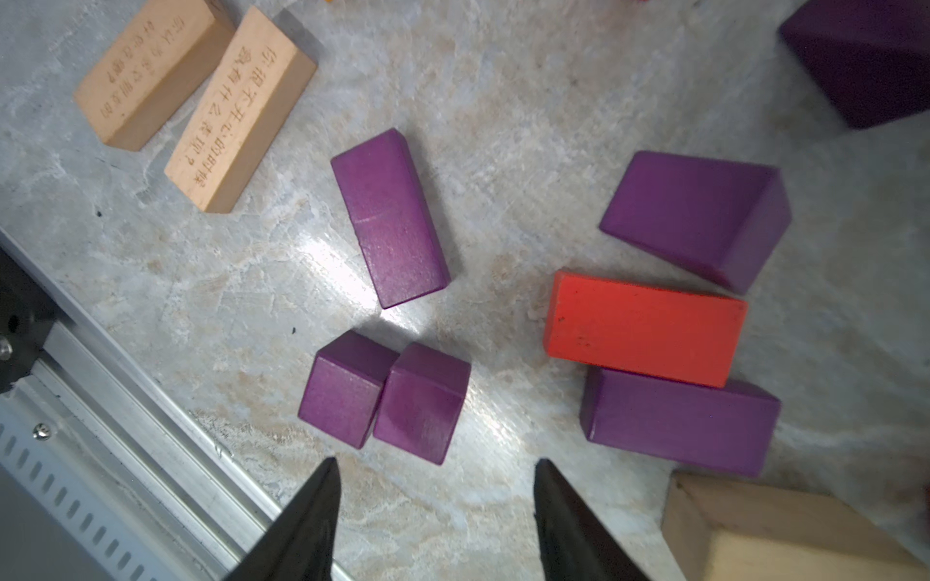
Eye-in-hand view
Looking at the red block seen at (618, 325), how wide is it (centimetres)? A rough figure will do. 3cm or so.
What depth does the camera see the red block seen at (618, 325) at (centimetres)? A rough figure will do. Around 11cm.
